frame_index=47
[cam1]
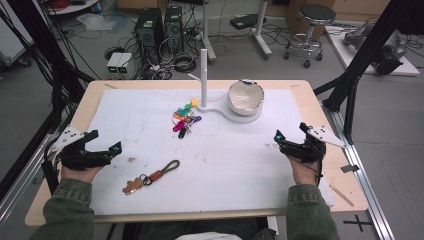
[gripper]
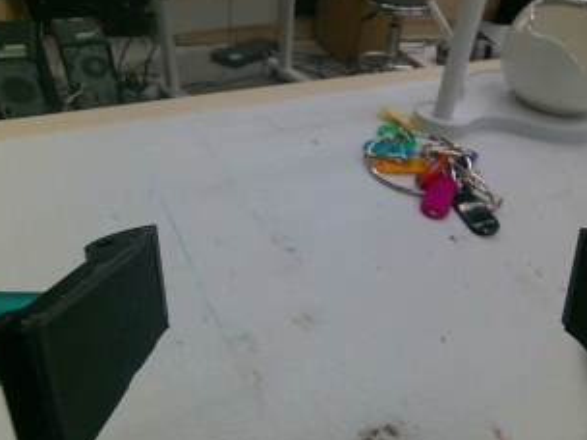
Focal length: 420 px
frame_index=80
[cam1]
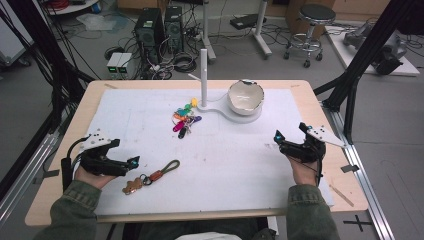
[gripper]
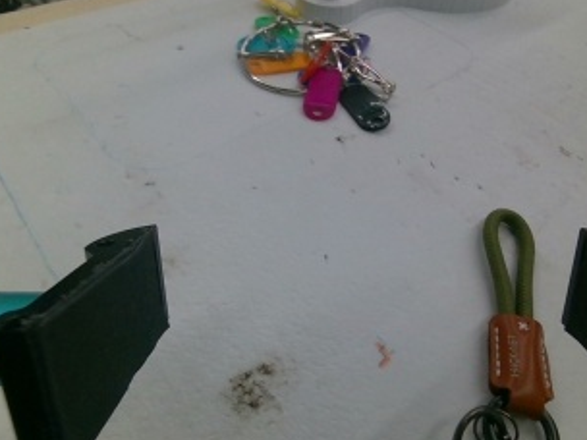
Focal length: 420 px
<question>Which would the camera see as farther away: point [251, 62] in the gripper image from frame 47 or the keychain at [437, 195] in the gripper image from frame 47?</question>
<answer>point [251, 62] in the gripper image from frame 47</answer>
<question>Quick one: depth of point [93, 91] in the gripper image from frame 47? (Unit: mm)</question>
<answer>1487 mm</answer>
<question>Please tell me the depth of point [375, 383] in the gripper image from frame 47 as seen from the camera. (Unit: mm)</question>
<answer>199 mm</answer>
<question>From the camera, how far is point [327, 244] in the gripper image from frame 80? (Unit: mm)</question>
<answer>208 mm</answer>
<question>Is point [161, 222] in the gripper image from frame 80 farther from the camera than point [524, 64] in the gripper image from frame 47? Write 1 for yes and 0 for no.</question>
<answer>0</answer>
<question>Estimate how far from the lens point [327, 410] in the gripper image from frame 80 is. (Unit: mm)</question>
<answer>159 mm</answer>
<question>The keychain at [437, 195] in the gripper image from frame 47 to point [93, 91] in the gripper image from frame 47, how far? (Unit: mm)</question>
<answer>1485 mm</answer>
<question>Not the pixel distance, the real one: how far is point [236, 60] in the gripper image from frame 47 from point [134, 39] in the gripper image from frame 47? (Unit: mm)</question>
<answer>618 mm</answer>
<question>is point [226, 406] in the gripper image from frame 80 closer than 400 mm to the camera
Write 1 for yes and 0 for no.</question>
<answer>1</answer>
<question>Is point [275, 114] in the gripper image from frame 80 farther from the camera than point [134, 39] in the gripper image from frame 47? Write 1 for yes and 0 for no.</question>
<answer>0</answer>
